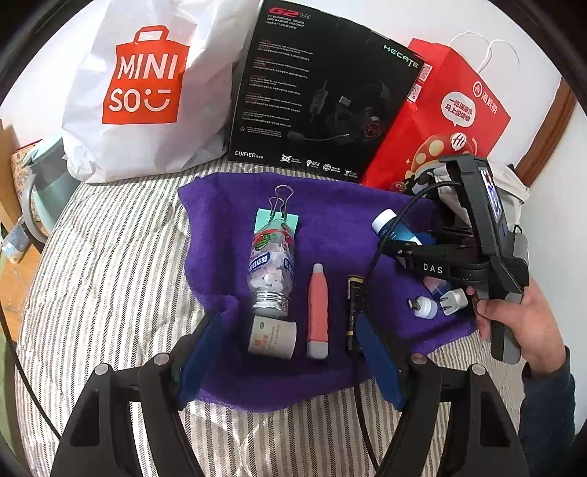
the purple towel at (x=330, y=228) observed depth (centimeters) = 26.0
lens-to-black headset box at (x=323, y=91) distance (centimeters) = 21.8
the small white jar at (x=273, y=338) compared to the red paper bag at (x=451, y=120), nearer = small white jar
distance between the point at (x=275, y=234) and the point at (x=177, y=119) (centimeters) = 15.5
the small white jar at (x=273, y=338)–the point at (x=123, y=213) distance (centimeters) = 21.4
